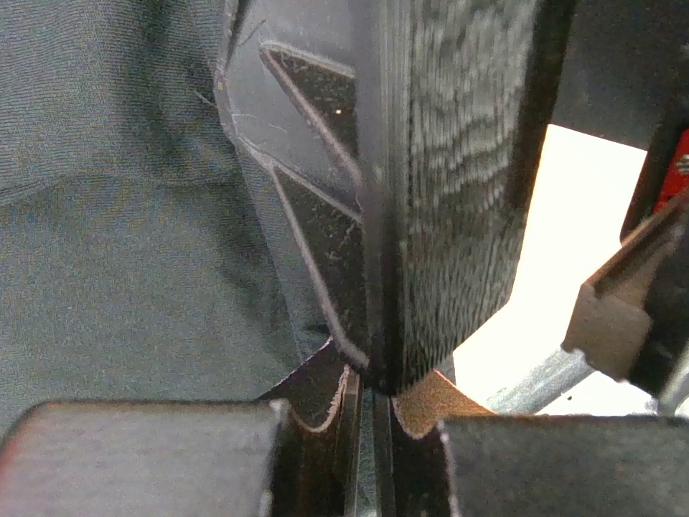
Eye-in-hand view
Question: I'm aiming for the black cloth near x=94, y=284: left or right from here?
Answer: Left, I think.

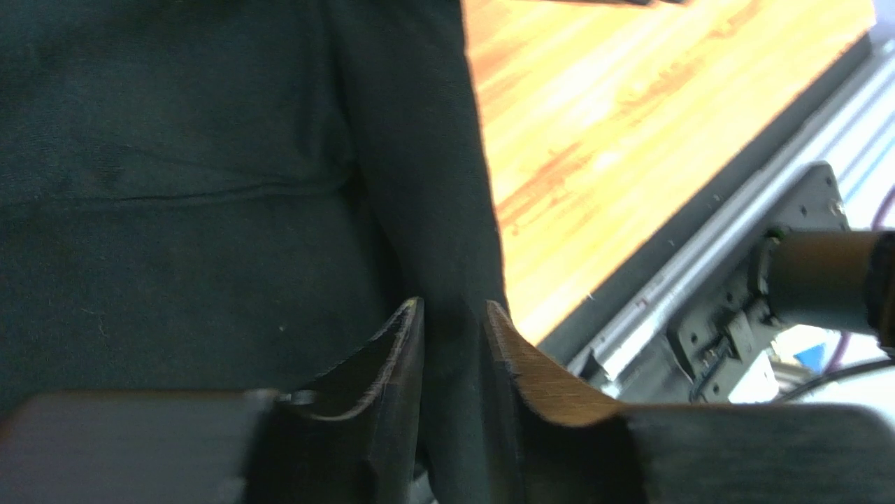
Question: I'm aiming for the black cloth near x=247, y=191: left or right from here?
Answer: Left, I think.

